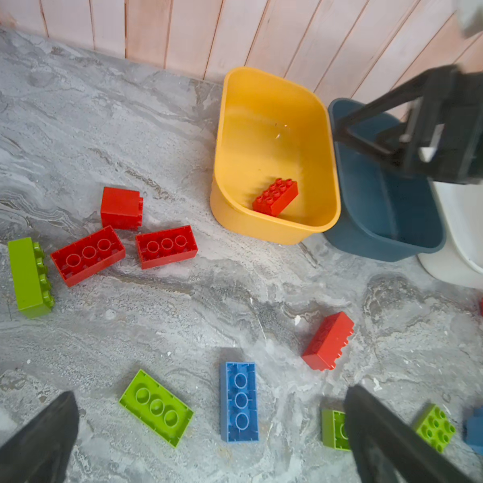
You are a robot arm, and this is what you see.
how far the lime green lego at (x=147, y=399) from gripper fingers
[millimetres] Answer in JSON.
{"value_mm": 179}
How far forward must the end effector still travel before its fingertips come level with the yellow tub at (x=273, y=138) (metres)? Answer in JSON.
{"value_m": 0.408}
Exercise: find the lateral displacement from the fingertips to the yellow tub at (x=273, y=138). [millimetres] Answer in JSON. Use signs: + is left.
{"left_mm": -101}
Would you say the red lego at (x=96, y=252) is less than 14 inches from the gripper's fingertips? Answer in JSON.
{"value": true}
